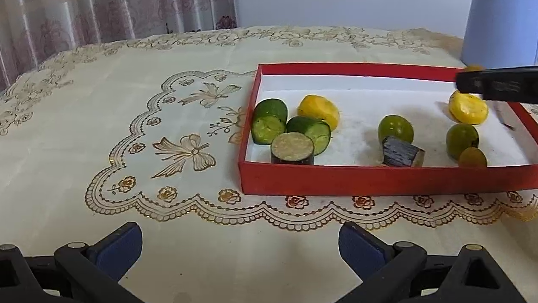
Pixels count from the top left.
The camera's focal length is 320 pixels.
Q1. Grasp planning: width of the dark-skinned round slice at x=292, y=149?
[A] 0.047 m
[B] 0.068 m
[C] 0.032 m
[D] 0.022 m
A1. [C]

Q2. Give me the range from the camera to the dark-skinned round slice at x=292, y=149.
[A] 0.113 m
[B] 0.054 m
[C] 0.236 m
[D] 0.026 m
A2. [C]

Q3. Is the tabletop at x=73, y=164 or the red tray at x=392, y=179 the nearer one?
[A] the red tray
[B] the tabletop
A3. [A]

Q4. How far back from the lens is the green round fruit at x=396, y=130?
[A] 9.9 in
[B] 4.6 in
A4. [A]

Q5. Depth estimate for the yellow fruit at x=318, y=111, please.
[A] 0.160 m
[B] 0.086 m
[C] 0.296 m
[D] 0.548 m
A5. [C]

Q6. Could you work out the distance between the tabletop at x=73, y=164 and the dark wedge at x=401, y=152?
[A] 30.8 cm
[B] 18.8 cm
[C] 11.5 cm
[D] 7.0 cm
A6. [A]

